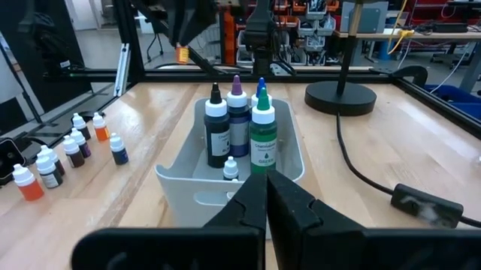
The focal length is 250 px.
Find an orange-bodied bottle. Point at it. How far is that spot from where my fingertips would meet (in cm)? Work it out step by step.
Where the fingertips would meet: pixel (265, 177), depth ≈ 10.9 cm
Orange-bodied bottle: pixel (25, 181), depth ≈ 29.0 cm
Forward = object depth − fingertip depth = 29.0 − 10.9 = 18.1 cm
Right of the fingertips ≈ -26.8 cm
Down from the fingertips ≈ 3.5 cm
Total distance = √(forward² + right² + down²) = √(18.1² + (-26.8)² + 3.5²) = 32.5 cm
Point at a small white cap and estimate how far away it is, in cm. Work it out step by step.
Pixel: (216, 109)
Edges: (205, 108), (226, 108)
Span in pixels = 226 − 205 = 21 px
Physical span ≈ 2.6 cm
Depth = focal length × physical span / span in pixels = 250 × 2.6 / 21 = 31.0 cm
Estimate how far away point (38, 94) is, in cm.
225.0
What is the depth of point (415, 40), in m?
2.012
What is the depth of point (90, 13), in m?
3.493
